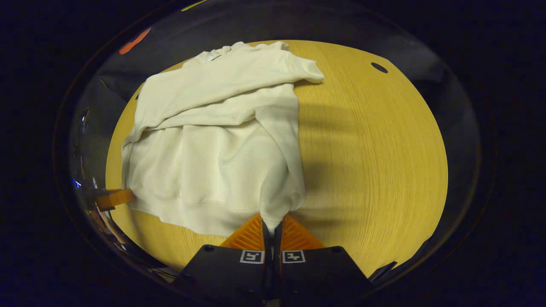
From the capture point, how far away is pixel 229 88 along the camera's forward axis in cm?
18.0

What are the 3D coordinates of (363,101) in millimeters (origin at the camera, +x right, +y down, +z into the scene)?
(162, -115, 188)

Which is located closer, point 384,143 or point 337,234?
point 337,234

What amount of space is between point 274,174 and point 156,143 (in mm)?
209

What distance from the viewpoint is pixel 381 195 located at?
0.138 meters

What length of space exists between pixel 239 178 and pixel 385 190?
195 millimetres

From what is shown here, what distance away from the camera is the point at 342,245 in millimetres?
125

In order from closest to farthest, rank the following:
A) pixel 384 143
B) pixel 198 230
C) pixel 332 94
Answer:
pixel 198 230 → pixel 384 143 → pixel 332 94

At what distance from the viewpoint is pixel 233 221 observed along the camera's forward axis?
0.134m

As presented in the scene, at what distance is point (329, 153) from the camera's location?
16.2cm

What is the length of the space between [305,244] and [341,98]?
0.773ft

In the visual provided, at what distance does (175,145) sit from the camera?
6.65 inches

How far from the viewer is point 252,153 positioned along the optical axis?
14.6 centimetres

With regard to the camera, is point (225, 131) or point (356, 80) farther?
point (356, 80)

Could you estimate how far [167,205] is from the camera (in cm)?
14.3

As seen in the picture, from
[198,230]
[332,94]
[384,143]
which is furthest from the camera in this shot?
[332,94]

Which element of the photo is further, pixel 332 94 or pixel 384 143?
pixel 332 94

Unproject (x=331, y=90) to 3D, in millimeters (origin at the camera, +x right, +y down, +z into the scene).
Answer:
(102, -134, 198)

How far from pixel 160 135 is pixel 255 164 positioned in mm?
188

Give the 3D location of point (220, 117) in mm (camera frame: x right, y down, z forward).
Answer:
(-72, -62, 168)

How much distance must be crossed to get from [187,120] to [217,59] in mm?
196

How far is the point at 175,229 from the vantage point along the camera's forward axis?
5.83 inches

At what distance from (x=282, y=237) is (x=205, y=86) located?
27.0 cm
